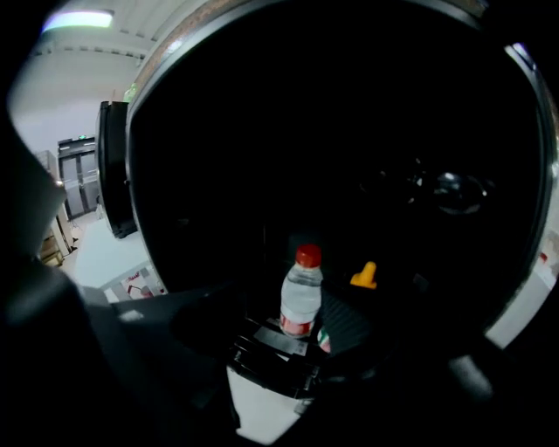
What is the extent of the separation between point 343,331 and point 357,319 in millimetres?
19

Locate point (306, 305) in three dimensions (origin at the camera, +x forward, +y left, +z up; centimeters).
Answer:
(15.4, -3.3, -11.2)

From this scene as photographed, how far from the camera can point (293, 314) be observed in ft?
0.526

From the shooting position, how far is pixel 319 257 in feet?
0.480

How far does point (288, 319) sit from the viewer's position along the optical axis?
6.56 inches

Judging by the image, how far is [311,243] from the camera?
1.219ft

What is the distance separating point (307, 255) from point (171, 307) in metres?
0.132

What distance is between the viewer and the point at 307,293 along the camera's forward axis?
0.507ft

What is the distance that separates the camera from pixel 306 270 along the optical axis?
156mm

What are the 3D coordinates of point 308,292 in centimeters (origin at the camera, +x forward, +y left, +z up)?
(15.4, -3.5, -9.2)

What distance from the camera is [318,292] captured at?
15.4 cm

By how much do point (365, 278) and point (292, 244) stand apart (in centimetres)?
28.0

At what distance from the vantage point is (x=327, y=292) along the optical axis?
75 millimetres

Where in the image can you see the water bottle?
(302,301)

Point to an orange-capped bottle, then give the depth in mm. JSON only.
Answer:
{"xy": [365, 276], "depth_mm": 126}

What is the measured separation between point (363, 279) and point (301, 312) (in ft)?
0.303
